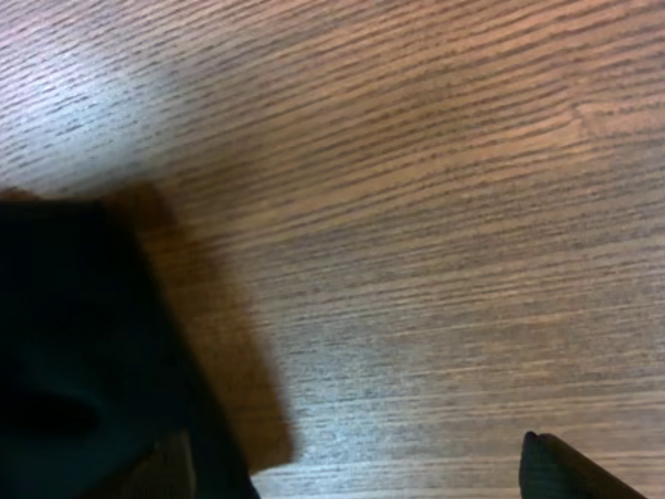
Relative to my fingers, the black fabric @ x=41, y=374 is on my left.
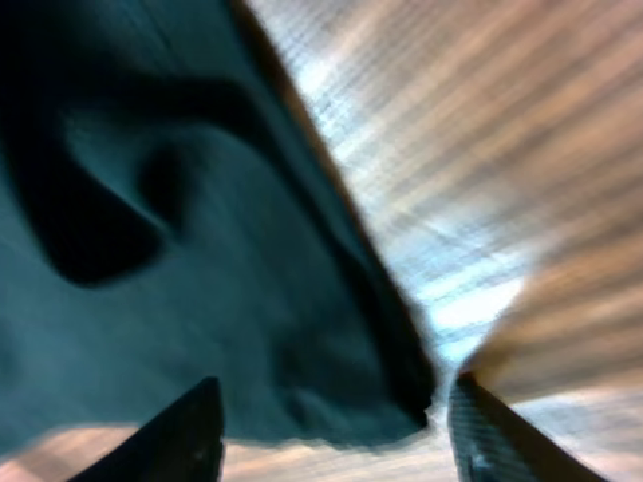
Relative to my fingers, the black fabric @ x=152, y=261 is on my left.
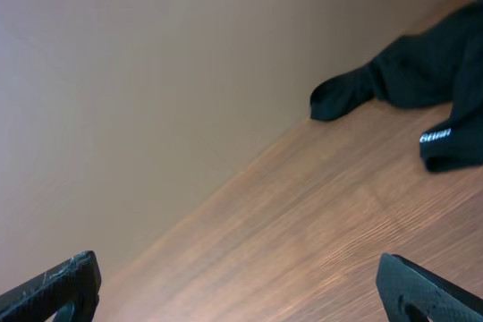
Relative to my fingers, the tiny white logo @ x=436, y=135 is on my right.
